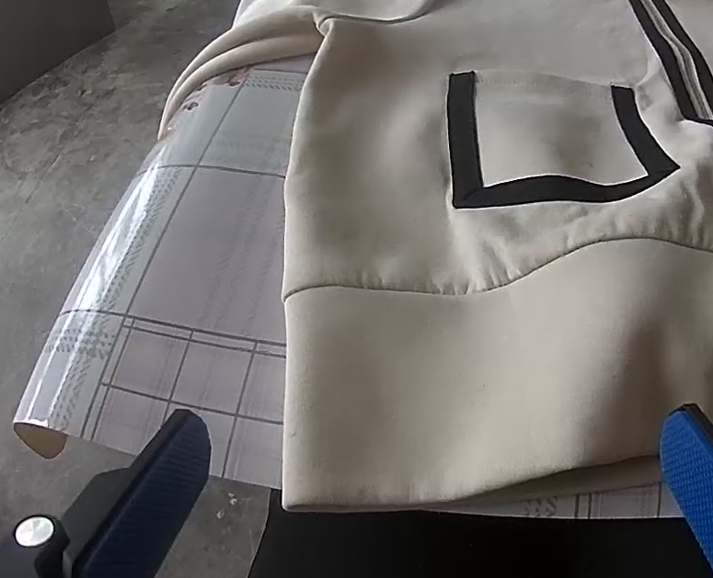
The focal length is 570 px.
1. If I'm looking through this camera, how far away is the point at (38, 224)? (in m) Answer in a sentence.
From the viewpoint of this photo, the point at (38, 224) is 0.983 m away.
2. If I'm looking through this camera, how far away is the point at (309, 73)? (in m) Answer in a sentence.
From the viewpoint of this photo, the point at (309, 73) is 0.318 m away.
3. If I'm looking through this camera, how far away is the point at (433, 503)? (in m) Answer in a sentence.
From the viewpoint of this photo, the point at (433, 503) is 0.190 m away.
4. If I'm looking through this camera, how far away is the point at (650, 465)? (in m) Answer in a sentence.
From the viewpoint of this photo, the point at (650, 465) is 0.194 m away.
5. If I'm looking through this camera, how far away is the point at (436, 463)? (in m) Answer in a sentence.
From the viewpoint of this photo, the point at (436, 463) is 0.198 m away.
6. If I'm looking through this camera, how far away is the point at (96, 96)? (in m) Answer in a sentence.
From the viewpoint of this photo, the point at (96, 96) is 1.206 m away.
